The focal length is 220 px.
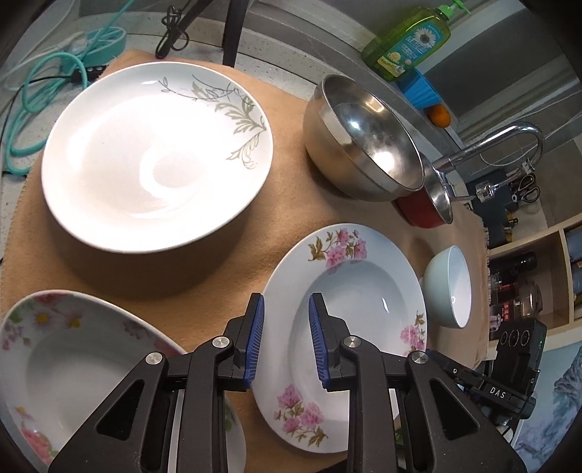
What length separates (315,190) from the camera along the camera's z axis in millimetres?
206

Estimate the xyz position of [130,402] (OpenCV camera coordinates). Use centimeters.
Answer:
(-5.1, 5.3, 4.5)

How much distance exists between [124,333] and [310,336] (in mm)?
127

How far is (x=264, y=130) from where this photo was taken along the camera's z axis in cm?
16.3

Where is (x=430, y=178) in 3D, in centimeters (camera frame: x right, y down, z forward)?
(22.1, -9.6, 28.2)

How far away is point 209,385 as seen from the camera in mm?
55

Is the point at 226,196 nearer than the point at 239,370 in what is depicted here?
No

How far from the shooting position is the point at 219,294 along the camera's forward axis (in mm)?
141

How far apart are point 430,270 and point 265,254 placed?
20.4 cm

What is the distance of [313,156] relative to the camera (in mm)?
189

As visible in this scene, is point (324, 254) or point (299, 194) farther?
point (299, 194)

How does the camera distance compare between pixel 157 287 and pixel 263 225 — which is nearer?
pixel 157 287

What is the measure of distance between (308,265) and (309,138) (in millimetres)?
110

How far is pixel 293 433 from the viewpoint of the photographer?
0.109 m

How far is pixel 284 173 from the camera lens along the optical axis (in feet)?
0.639

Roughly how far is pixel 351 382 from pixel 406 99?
54.8 cm

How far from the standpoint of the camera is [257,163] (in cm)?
15.7

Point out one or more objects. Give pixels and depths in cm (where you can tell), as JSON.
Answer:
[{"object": "green soap bottle", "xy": [410, 39]}, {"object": "pink-flower deep plate", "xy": [369, 303], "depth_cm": 19.4}, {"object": "red bowl", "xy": [425, 211], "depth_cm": 23.2}, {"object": "pale blue bowl", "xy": [450, 287]}, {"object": "tap", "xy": [489, 141]}, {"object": "steel bowl", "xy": [363, 138], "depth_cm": 22.6}]
